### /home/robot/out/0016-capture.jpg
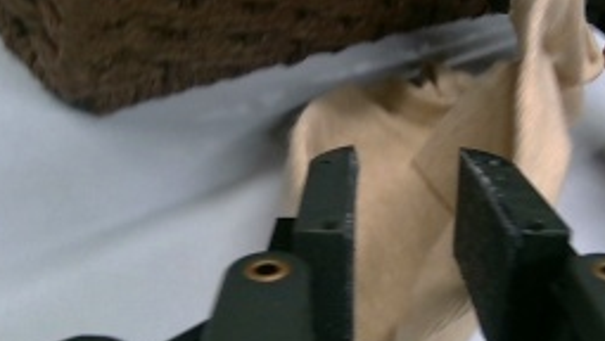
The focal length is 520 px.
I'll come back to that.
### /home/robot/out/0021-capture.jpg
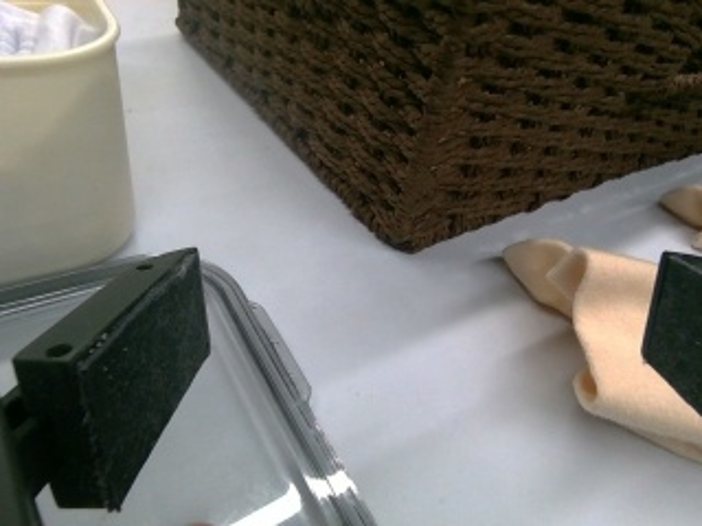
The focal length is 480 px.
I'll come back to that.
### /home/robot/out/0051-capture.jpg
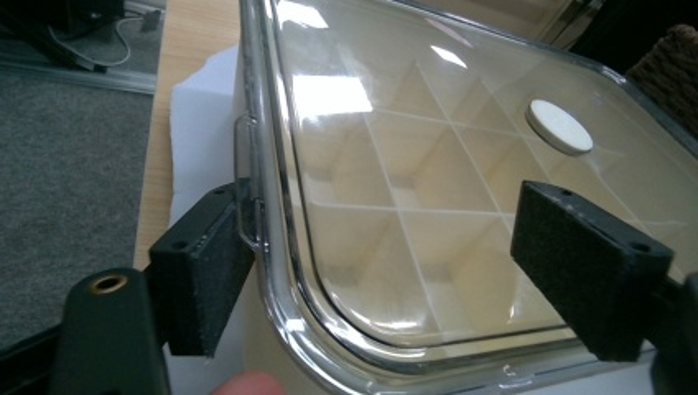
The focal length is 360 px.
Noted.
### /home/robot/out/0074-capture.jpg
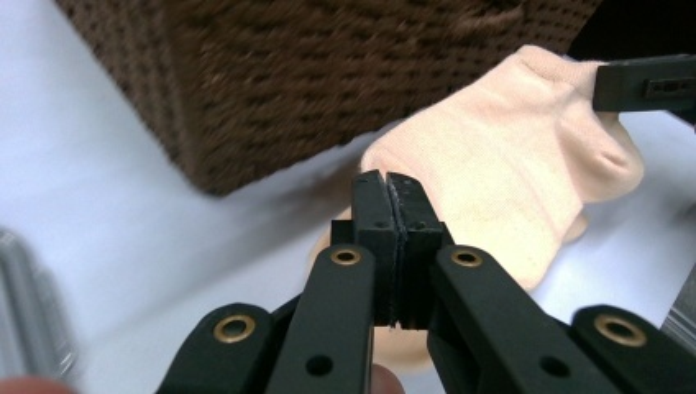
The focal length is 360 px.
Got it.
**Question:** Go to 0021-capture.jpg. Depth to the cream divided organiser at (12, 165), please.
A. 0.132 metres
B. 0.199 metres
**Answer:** A. 0.132 metres

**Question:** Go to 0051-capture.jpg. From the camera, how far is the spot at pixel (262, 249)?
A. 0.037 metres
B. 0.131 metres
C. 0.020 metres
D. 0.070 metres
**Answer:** D. 0.070 metres

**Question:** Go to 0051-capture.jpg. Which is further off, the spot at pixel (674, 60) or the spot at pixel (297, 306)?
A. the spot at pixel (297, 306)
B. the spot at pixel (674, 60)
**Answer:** B. the spot at pixel (674, 60)

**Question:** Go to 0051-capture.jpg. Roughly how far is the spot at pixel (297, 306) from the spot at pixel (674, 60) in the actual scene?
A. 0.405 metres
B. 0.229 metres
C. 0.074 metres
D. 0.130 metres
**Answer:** A. 0.405 metres

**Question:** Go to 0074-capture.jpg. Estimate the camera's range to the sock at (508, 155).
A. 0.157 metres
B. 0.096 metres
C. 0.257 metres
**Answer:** A. 0.157 metres

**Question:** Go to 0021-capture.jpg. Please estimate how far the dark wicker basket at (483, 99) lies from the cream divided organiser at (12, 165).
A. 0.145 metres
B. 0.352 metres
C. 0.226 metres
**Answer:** A. 0.145 metres

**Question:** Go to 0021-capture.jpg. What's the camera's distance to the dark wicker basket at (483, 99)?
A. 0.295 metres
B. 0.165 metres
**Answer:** B. 0.165 metres

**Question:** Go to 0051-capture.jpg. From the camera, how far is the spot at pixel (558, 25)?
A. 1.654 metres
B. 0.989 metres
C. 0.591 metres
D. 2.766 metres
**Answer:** A. 1.654 metres

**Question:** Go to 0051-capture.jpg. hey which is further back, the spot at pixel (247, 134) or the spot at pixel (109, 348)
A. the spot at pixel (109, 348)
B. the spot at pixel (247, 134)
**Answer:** B. the spot at pixel (247, 134)

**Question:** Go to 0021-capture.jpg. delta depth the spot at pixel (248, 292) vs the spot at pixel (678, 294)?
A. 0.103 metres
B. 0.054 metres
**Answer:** A. 0.103 metres

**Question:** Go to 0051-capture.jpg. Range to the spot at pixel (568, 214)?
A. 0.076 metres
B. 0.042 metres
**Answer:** A. 0.076 metres

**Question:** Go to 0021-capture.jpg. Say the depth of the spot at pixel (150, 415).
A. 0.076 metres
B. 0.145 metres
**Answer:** A. 0.076 metres

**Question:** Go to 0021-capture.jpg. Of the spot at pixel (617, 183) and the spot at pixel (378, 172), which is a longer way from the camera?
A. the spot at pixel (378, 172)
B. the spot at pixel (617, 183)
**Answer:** B. the spot at pixel (617, 183)

